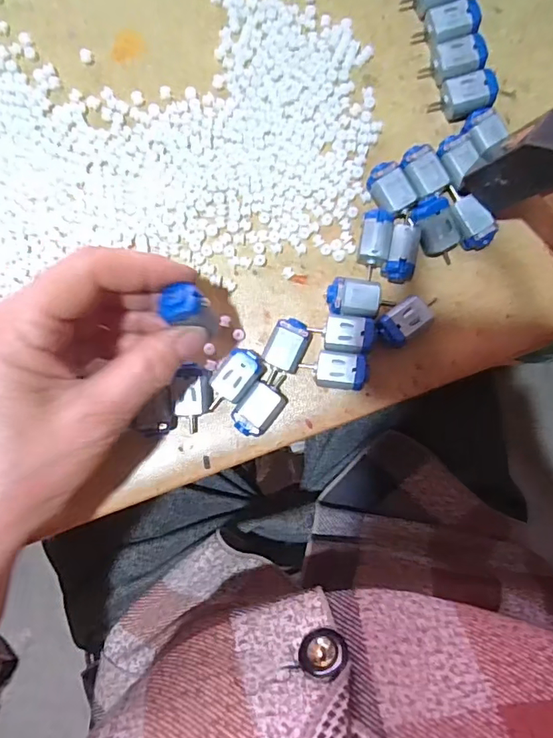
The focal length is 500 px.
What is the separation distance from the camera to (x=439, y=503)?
37.6cm

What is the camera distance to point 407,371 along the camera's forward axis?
0.905ft

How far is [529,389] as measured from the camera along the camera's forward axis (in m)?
1.004

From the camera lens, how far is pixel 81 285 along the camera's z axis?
194 mm

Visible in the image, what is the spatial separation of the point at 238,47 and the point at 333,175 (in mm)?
88

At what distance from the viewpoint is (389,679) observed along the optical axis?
0.781 ft

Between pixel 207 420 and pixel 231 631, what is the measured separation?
0.360 ft

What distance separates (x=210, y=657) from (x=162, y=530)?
0.152 meters

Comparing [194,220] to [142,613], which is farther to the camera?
[142,613]

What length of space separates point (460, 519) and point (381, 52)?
31.5 centimetres

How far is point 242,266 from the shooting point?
27.6 centimetres

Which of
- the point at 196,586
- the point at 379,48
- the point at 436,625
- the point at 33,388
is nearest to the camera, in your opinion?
the point at 33,388

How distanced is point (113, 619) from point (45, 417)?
241 mm

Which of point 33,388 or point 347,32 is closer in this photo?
point 33,388

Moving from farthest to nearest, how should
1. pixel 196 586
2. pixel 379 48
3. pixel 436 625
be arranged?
pixel 196 586
pixel 379 48
pixel 436 625

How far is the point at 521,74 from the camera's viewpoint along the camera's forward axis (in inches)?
11.29

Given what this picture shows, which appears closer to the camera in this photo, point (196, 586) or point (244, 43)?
point (244, 43)

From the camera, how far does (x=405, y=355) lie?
10.93 inches

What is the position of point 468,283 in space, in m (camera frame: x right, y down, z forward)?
(0.106, -0.047, 0.277)

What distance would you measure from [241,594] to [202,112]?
30.8cm

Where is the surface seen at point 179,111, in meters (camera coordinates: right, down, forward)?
(-0.053, -0.141, 0.275)

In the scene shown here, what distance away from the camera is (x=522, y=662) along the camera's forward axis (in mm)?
230

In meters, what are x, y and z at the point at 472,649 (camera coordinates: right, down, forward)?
(0.093, 0.134, 0.239)
